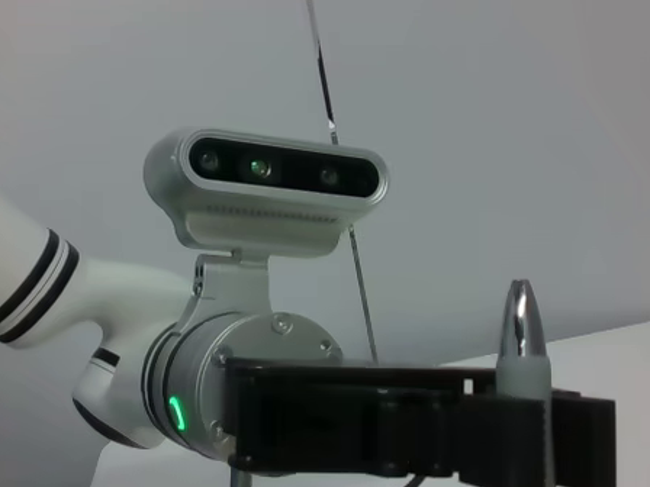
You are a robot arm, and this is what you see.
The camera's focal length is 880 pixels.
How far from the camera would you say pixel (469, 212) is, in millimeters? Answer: 762 mm
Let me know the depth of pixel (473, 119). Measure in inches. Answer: 29.3 in
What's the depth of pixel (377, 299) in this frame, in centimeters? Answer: 78.0 cm
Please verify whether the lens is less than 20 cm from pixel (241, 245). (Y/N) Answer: N
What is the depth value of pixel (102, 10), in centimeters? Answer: 70.1 cm
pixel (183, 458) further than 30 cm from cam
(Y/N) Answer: Y
